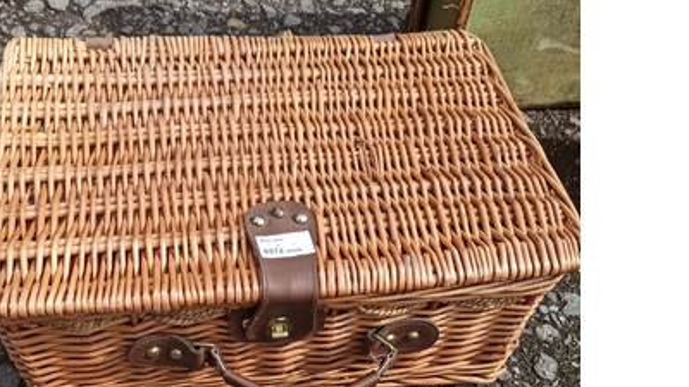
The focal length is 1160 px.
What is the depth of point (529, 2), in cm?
107.2
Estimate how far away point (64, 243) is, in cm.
78.0
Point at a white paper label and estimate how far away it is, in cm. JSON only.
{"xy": [286, 245], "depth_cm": 77.9}
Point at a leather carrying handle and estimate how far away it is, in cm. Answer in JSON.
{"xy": [211, 355], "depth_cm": 83.7}
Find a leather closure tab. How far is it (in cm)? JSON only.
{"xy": [283, 274], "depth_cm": 76.9}
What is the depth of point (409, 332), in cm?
84.5
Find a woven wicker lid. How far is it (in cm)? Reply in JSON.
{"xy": [242, 140], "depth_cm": 84.9}
